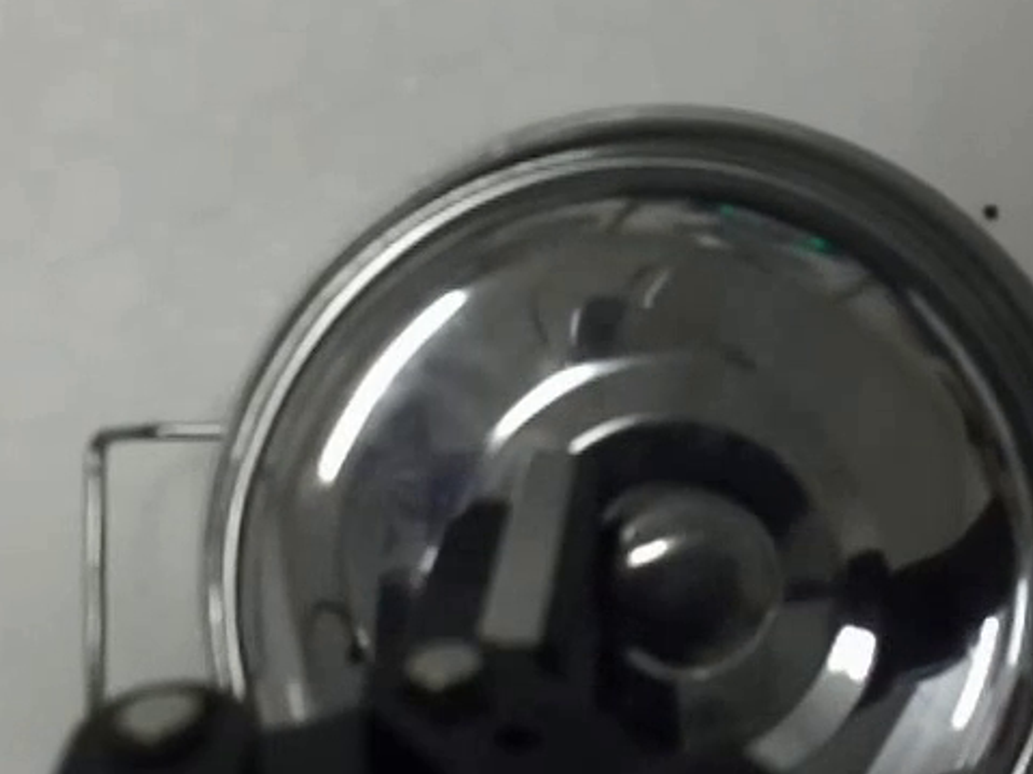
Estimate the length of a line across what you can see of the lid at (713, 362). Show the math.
Physical span ≈ 6.4 cm
Edge pixels: (641, 670), (770, 122)
Span in the image = √((770 - 641)² + (670 - 122)²) = 563 px
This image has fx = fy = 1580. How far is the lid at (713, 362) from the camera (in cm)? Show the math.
Distance from the camera = focal length × physical span / span in the image = 1580 × 6.4 / 563 = 18.0 cm
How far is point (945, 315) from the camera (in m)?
0.18
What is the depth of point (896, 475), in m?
0.18
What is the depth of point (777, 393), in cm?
18.1
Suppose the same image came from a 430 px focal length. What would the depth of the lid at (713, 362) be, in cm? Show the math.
Distance from the camera = focal length × physical span / span in the image = 430 × 6.4 / 563 = 4.9 cm
